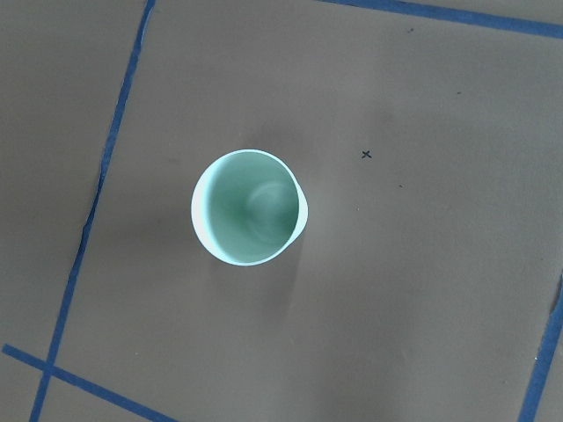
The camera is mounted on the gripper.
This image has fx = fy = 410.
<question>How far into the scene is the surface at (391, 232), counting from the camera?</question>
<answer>324 millimeters.</answer>
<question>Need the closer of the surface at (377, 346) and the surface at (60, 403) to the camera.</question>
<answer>The surface at (377, 346).</answer>
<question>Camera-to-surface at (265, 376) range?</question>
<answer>343 millimeters.</answer>
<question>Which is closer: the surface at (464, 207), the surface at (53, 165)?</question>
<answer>The surface at (464, 207).</answer>
